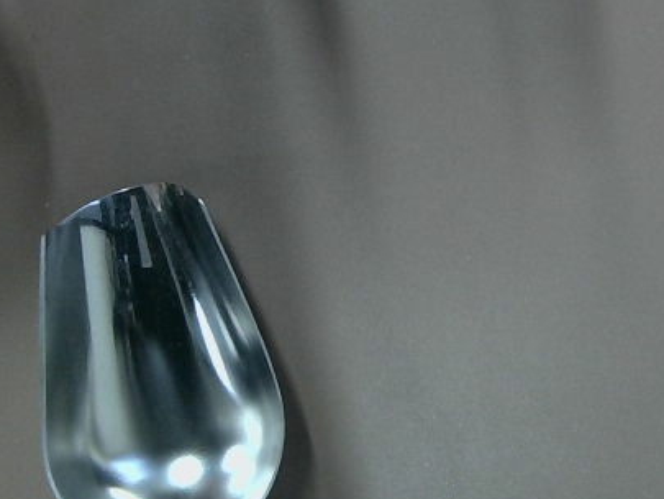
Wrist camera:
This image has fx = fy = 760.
- If I'm looking through this camera, how far away is pixel (28, 104)?
- Approximately 336 mm.
- From where this photo was taken, how far away is pixel (320, 169)?
- Approximately 326 mm.
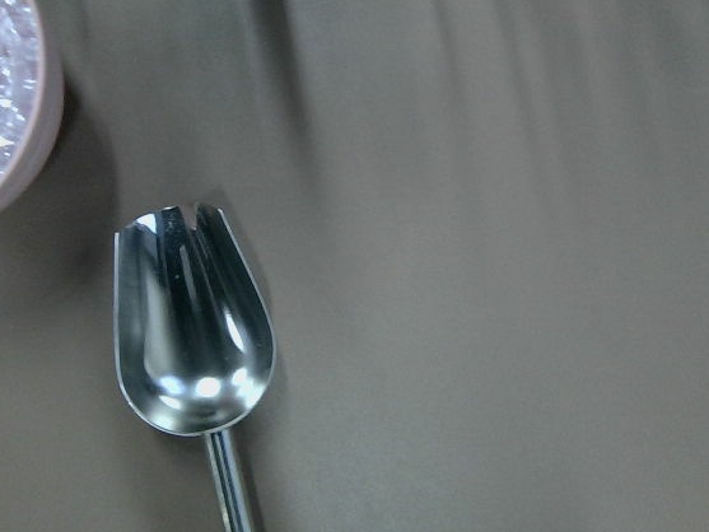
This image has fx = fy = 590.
- If I'm looking through this camera, how far away is pixel (77, 50)?
- Approximately 389 mm.
- From where this photo was taken, how far away is pixel (588, 480)?
- Approximately 412 mm.
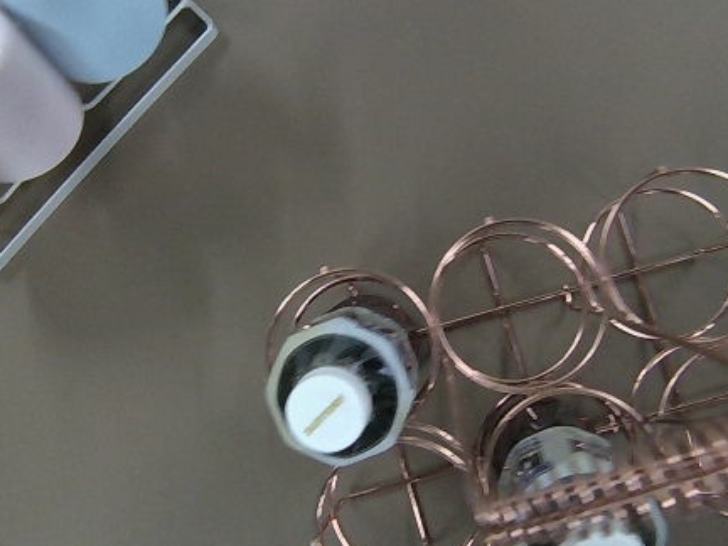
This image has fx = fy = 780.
- If I'm looking through this camera, how far away is pixel (663, 405)?
- Approximately 483 mm.
- From where this photo was taken, how far away is pixel (368, 334)?
- Approximately 369 mm.
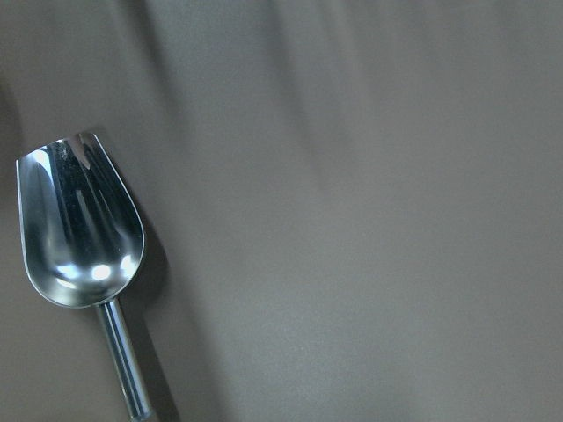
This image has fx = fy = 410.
- If I'm looking through this camera, how far away is pixel (483, 294)?
- Approximately 374 mm.
- From where this photo was taken, how far away is pixel (229, 122)?
- Approximately 360 mm.
